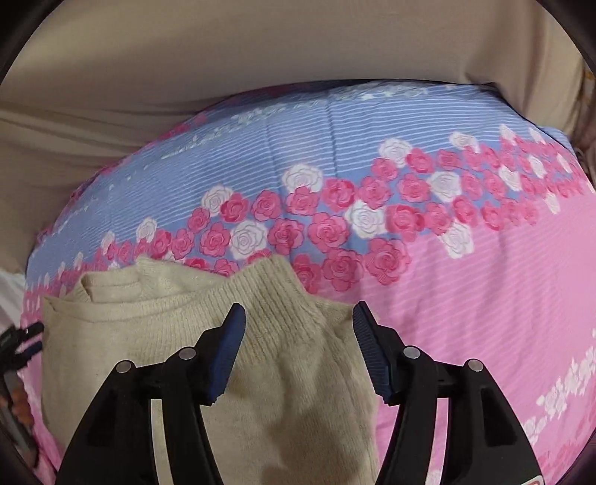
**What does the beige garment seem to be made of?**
It seems to be made of a soft knitted yarn.

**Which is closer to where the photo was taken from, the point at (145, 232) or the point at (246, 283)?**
point at (246, 283)

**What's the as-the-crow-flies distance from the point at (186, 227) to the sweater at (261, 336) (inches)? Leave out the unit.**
5.7

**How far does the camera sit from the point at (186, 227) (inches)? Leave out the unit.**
8.8

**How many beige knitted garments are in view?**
Just one.

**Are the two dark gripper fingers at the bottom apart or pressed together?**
The two gripper fingers are apart.

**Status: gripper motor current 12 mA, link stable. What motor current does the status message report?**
The reported motor current is 12 mA.

